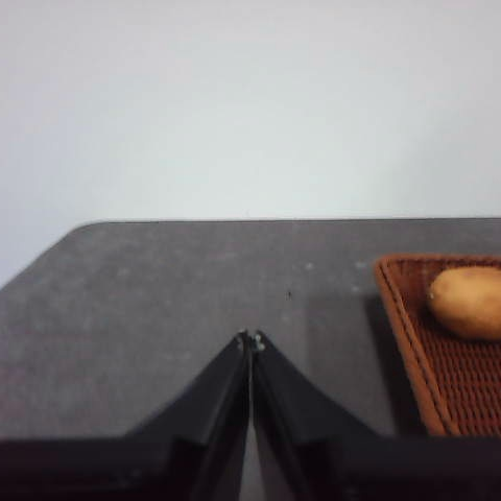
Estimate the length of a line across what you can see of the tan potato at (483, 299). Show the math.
Actual size ≈ 6.1 cm
Edge pixels: (483, 267), (483, 339)
Size in the image = 339 − 267 = 72 px
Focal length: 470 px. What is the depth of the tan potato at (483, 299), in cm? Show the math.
Distance from the camera = focal length × actual size / size in the image = 470 × 6.1 / 72 = 39.8 cm
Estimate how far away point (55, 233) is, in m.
0.79
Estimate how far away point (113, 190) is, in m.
0.76
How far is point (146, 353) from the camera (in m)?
0.42
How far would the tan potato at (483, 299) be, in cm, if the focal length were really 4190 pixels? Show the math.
Distance from the camera = focal length × actual size / size in the image = 4190 × 6.1 / 72 = 355.0 cm
